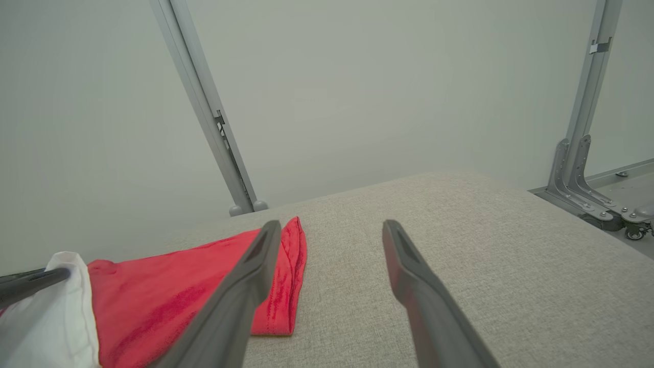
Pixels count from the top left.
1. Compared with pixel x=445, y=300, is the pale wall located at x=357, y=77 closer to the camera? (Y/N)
N
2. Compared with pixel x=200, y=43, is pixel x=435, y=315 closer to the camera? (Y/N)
Y
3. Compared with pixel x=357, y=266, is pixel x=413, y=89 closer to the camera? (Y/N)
N
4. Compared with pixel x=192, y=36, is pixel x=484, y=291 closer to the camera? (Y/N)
Y
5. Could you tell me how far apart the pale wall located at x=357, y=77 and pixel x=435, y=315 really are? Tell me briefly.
Close to 64.7 centimeters.
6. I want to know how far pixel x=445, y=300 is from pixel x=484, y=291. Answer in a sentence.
The distance is about 17.0 centimeters.
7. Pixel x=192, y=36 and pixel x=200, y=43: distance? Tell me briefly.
~2.1 centimeters
